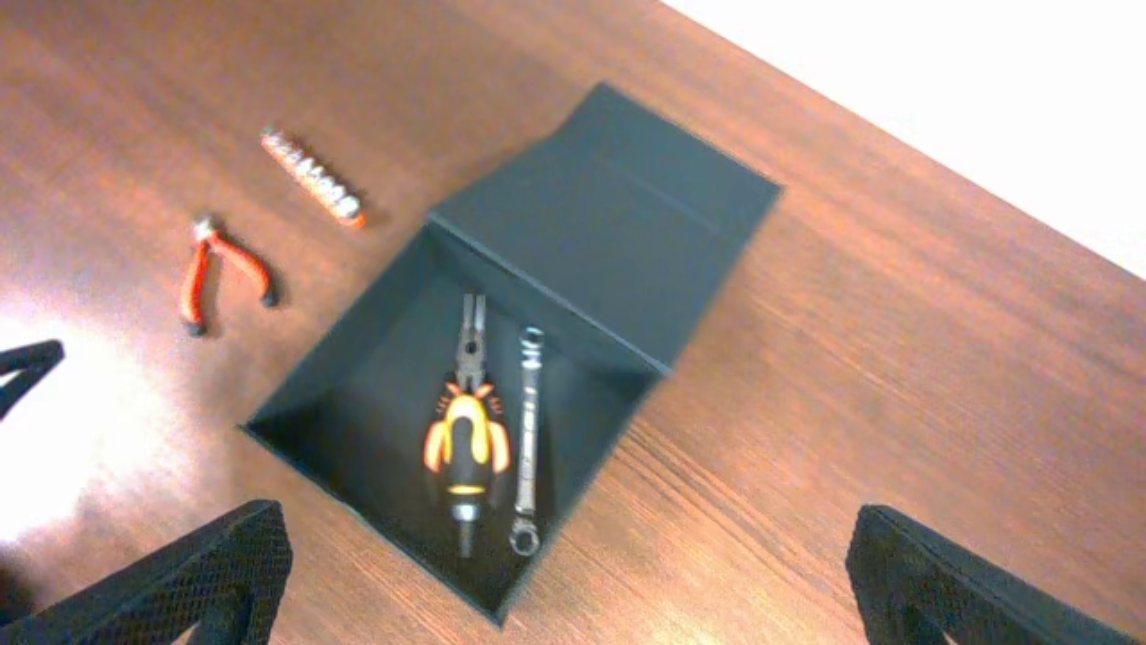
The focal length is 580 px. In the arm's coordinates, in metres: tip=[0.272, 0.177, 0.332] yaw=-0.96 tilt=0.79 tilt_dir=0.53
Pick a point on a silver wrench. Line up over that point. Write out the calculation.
Silver wrench: pixel (523, 534)
Where the gripper would land: (533, 539)
Offset right in the image ≈ -0.007 m
Offset up in the image ≈ 0.002 m
Image right, in the arm's axes = (cos(yaw), sin(yaw)) = (cos(-0.96), sin(-0.96)) = (0.574, -0.819)
Image up, in the arm's axes = (-sin(yaw), cos(yaw)) = (0.819, 0.574)
Move = offset right × image right + offset up × image up = -0.007 × (0.574, -0.819) + 0.002 × (0.819, 0.574) = (-0.002, 0.007) m
Goal = tip + move = (0.272, 0.177) + (-0.002, 0.007) = (0.270, 0.184) m
Length of the move = √((-0.002)² + 0.007²) = 0.007 m
Lined up to begin with (within 0.02 m)? 0.007 < 0.02, so yes
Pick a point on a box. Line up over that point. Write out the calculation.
Box: pixel (595, 239)
Where the gripper would land: (533, 539)
Offset right in the image ≈ 0.042 m
Offset up in the image ≈ 0.217 m
Image right, in the arm's axes = (cos(yaw), sin(yaw)) = (cos(-0.96), sin(-0.96)) = (0.574, -0.819)
Image up, in the arm's axes = (-sin(yaw), cos(yaw)) = (0.819, 0.574)
Move = offset right × image right + offset up × image up = 0.042 × (0.574, -0.819) + 0.217 × (0.819, 0.574) = (0.202, 0.090) m
Goal = tip + move = (0.272, 0.177) + (0.202, 0.090) = (0.474, 0.267) m
Length of the move = √(0.202² + 0.090²) = 0.221 m
Lined up to begin with (within 0.02 m)? 0.221 ≥ 0.02, so no
